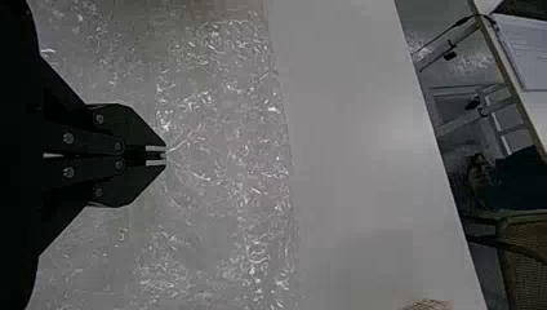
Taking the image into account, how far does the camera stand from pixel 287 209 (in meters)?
0.266

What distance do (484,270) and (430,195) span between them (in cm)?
155.5

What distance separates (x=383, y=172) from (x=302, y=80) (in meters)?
0.145

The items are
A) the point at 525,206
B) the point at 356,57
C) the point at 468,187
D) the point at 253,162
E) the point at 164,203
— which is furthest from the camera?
the point at 468,187

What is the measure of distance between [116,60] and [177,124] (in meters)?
0.074

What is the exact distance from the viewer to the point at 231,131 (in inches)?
10.31

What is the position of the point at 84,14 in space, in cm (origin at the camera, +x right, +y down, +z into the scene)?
(-16.2, -11.7, 23.4)

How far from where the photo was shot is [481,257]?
149.7 centimetres

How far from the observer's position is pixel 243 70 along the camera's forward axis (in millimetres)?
284

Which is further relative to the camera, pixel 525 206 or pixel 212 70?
pixel 525 206

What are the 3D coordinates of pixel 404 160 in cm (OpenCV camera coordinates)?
(16.1, 0.9, 35.3)

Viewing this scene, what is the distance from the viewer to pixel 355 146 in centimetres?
32.9

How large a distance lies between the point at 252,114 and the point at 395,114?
8.10 inches

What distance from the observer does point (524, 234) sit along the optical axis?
1.000 m

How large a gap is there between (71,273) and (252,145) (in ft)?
0.546

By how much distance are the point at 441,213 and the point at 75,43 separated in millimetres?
425

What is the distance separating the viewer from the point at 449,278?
12.81 inches

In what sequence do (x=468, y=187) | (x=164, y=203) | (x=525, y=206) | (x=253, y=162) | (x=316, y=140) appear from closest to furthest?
(x=164, y=203)
(x=253, y=162)
(x=316, y=140)
(x=525, y=206)
(x=468, y=187)

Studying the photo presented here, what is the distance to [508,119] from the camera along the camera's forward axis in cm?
188.6

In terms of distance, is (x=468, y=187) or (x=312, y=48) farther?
(x=468, y=187)

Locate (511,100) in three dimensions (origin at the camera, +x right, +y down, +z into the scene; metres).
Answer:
(0.689, -0.158, 0.818)

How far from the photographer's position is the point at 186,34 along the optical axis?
26.9 cm

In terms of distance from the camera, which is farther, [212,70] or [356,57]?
[356,57]
